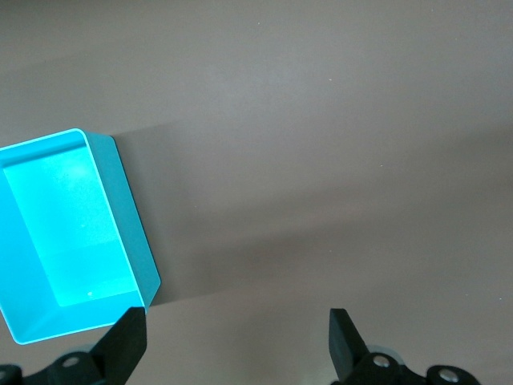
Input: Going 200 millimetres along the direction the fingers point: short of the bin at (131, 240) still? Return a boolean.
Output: True
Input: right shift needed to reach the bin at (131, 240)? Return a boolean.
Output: False
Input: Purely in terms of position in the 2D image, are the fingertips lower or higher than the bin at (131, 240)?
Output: Lower
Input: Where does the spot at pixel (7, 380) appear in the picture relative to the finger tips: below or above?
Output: Below
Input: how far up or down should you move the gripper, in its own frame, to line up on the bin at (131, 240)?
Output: 44 millimetres down
